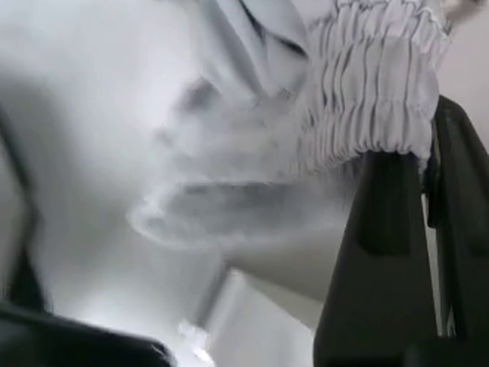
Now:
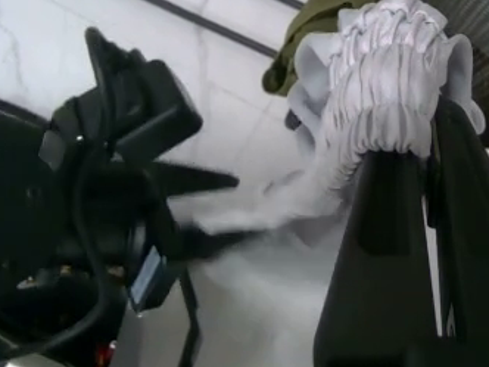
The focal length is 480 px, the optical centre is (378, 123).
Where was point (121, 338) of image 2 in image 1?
out of view
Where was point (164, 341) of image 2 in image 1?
out of view
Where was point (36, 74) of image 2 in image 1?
out of view
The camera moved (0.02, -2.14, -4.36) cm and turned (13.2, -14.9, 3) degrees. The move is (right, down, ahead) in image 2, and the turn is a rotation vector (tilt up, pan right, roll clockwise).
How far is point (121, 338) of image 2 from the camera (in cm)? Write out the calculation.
In image 1: out of view, so can't triangulate
Depth ≈ 62.9 cm
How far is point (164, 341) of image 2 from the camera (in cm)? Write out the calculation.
In image 1: out of view, so can't triangulate
Depth ≈ 64.3 cm
